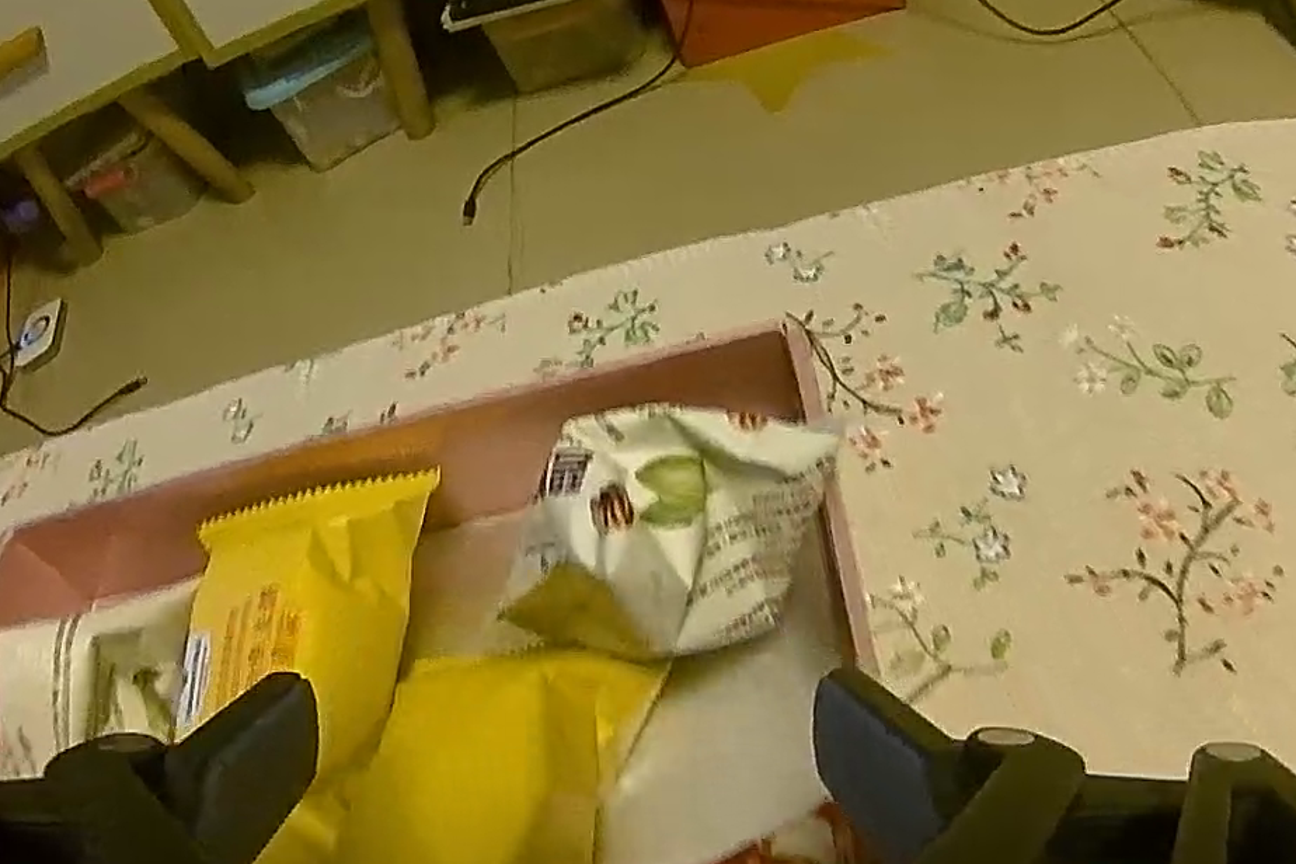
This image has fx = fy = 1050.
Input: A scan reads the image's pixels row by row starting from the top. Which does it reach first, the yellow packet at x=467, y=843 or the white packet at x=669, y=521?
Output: the white packet
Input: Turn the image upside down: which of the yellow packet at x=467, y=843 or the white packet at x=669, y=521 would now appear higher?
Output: the yellow packet
